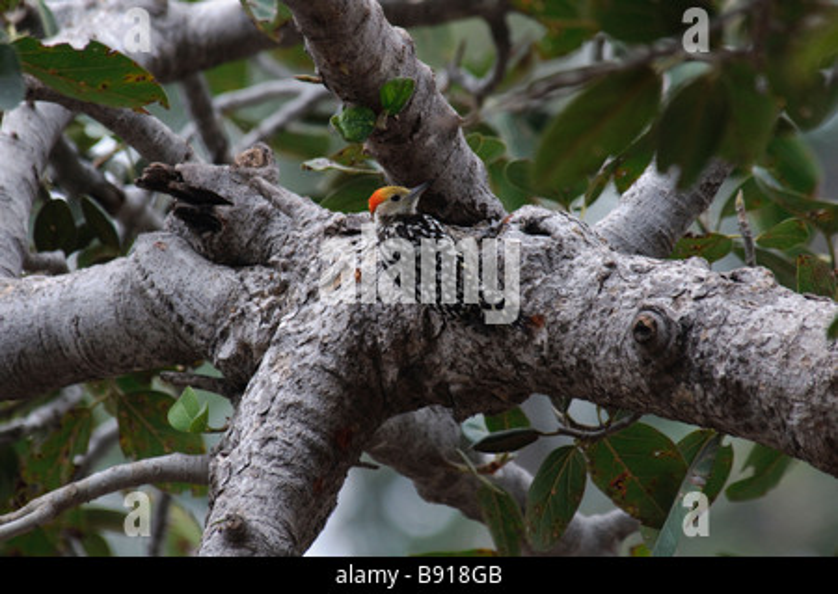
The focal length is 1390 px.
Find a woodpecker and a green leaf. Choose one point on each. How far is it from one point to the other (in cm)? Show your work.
Woodpecker: at (444, 254), depth ≈ 117.9 cm
Green leaf: at (90, 73), depth ≈ 125.1 cm
Gap across the image ≈ 35.8 cm
Depth gap = 125.1 − 117.9 = 7.2 cm
Distance = √(gap across the image² + depth gap²) = √(35.8² + 7.2²) = 36.5 cm
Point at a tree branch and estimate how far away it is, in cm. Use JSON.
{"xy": [660, 211], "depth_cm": 132.9}
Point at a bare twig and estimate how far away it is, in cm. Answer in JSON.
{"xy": [121, 125], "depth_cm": 145.2}
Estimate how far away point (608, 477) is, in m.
1.31
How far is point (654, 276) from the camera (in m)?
1.09
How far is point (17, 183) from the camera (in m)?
1.50
